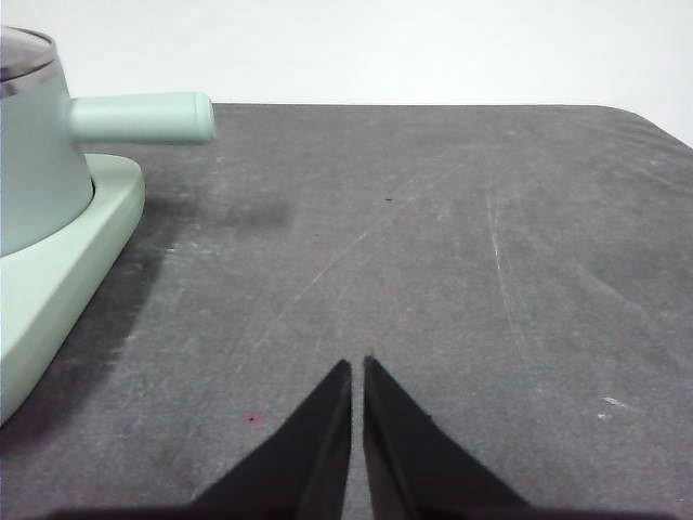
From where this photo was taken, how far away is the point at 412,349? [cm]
About 29.2 cm from the camera.
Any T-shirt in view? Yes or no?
no
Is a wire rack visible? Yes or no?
no
